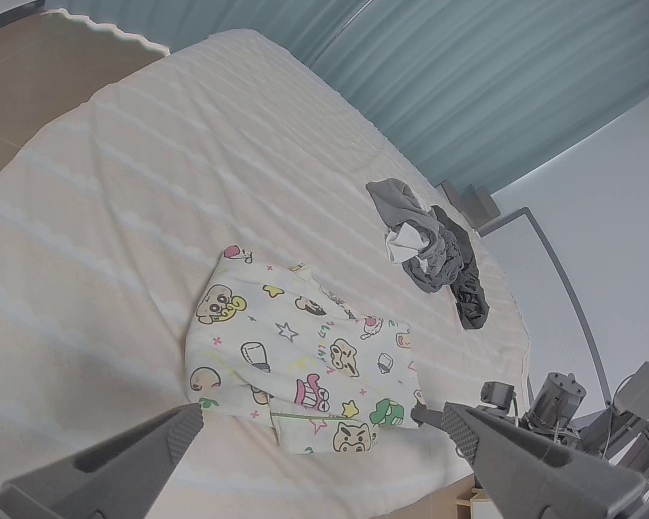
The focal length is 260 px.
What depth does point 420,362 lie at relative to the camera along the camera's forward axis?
1.642 feet

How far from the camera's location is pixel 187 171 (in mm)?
336

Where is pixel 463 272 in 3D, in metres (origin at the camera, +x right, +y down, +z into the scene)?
(0.470, 0.039, 0.807)

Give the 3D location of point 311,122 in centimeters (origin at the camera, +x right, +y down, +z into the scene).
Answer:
(-3.7, -40.4, 71.6)

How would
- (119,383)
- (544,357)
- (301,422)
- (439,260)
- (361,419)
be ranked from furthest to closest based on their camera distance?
(544,357) → (439,260) → (361,419) → (301,422) → (119,383)

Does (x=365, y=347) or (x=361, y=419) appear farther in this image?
(x=365, y=347)

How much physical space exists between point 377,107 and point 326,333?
5.067 feet

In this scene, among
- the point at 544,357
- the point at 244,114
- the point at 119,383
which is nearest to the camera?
the point at 119,383

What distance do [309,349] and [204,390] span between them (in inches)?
4.72

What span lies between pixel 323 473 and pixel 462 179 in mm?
2138

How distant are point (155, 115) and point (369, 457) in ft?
2.011

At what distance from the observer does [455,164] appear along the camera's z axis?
5.702 feet

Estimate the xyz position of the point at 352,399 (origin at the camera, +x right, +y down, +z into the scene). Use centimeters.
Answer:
(3.2, 15.9, 26.7)

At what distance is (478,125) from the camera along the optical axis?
1.465 m

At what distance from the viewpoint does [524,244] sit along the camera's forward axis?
60.27 inches

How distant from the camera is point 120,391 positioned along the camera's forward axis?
0.540 ft

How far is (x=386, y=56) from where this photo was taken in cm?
118.2

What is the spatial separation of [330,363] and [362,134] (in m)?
0.976

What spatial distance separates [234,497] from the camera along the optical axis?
17.4 centimetres

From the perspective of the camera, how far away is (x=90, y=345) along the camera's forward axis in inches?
6.53

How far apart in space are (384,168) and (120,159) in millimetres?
878

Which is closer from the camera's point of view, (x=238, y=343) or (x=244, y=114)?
(x=238, y=343)

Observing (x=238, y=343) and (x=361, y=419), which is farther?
(x=361, y=419)
